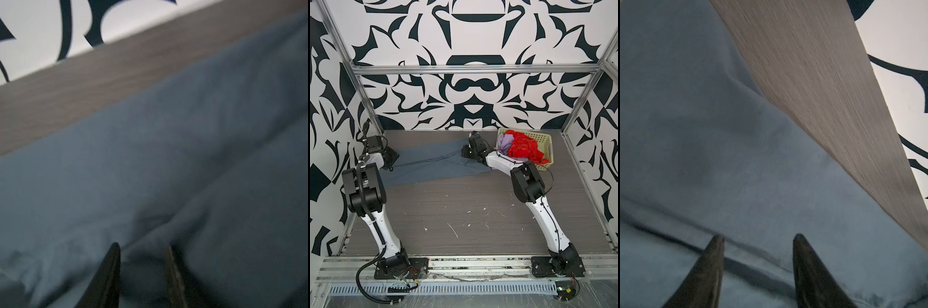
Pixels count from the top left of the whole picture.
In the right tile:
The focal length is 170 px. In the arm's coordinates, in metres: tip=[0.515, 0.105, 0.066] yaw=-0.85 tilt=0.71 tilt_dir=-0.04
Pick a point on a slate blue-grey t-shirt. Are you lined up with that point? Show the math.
Slate blue-grey t-shirt: at (664, 133)
Where the gripper would land if lowered vertically: (724, 220)
Gap right in the picture ≈ -0.041 m
Gap up in the picture ≈ 0.060 m
Picture right, in the arm's axes = (cos(yaw), sin(yaw)) = (cos(-0.85), sin(-0.85)) = (0.660, -0.751)
Picture up, in the arm's axes = (-sin(yaw), cos(yaw)) = (0.751, 0.660)
Move = gap right × picture right + gap up × picture up = -0.041 × (0.660, -0.751) + 0.060 × (0.751, 0.660) = (0.018, 0.070) m
Target = tip + move = (0.515, 0.105) + (0.018, 0.070) = (0.533, 0.175) m
Distance to move = √(0.018² + 0.070²) = 0.072 m
Lined up (within 0.02 m)? 0.072 ≥ 0.02, so no
